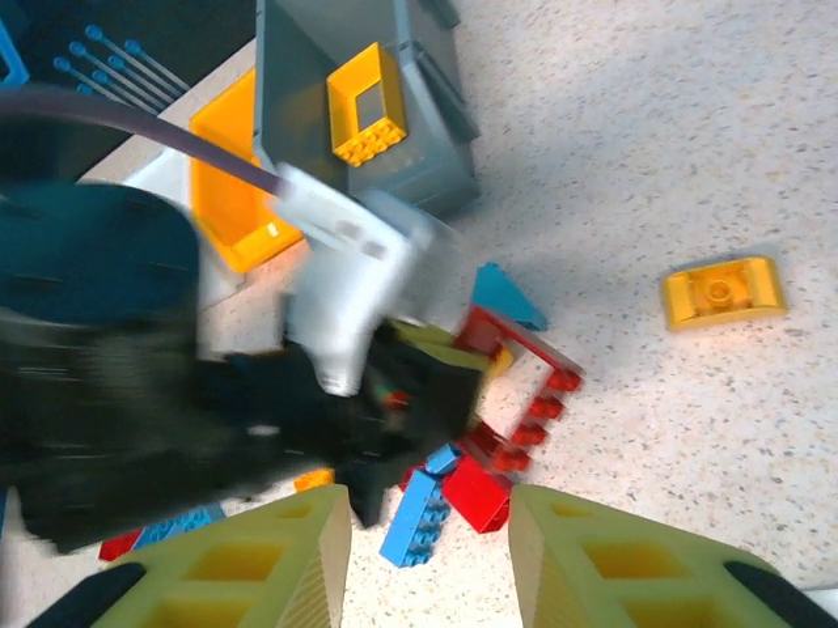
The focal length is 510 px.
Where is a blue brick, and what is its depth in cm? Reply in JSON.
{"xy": [423, 510], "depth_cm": 34.3}
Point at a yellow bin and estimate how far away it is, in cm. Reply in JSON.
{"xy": [233, 216], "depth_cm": 53.8}
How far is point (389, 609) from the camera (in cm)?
36.9
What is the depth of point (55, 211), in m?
0.131
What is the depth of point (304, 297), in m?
0.215
